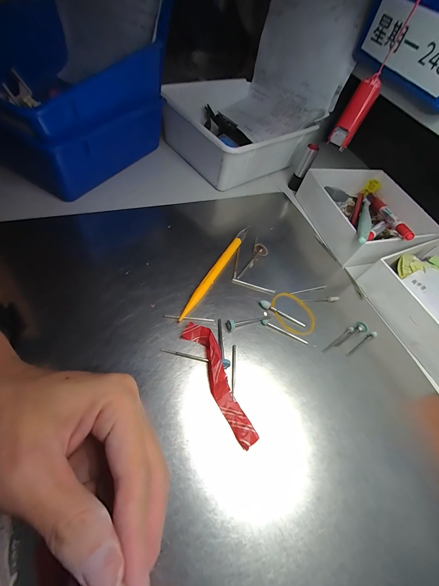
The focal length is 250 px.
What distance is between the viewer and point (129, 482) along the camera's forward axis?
0.108m

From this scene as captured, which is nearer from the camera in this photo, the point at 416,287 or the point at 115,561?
the point at 115,561

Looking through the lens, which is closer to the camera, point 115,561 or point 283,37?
point 115,561

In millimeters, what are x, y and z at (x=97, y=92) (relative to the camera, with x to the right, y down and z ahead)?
(-101, -166, 207)

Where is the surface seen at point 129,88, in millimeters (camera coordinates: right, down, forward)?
(-86, -195, 238)

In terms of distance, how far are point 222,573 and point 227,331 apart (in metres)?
0.145

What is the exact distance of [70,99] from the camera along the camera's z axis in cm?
19.9

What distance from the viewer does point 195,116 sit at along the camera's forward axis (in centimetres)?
37.1

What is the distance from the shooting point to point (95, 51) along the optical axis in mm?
278

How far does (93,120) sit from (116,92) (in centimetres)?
3.9

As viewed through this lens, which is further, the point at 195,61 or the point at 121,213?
the point at 195,61

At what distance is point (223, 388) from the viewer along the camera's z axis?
18.5cm

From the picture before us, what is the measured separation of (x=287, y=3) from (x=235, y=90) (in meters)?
0.108

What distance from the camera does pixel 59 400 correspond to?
114 mm

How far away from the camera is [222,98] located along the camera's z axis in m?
0.380

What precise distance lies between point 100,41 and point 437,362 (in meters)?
0.454

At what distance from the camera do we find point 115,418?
0.118 meters

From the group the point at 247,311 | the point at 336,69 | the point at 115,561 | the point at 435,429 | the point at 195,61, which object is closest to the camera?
the point at 115,561

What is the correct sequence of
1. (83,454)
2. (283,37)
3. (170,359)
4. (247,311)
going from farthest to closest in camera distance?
(283,37)
(247,311)
(170,359)
(83,454)

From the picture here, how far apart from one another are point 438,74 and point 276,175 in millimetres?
195

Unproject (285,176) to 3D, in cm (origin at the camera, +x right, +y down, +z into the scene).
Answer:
(10.4, -18.2, 39.0)

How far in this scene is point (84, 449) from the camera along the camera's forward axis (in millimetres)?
136

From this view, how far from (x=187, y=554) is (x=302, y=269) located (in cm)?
28.3
